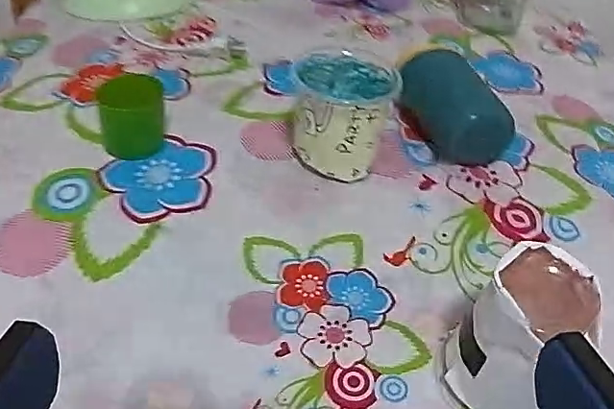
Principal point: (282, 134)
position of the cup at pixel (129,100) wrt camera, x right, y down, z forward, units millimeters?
(-127, -48, 446)
